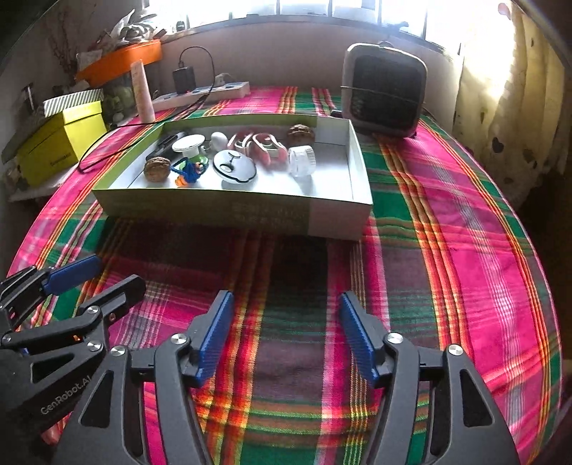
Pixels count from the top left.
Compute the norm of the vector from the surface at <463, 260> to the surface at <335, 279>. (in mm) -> 119 millimeters
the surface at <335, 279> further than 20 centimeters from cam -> no
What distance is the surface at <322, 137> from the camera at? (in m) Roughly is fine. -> 0.23 meters
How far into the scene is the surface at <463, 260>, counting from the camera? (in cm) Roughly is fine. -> 14 centimeters
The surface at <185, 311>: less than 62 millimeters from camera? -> no
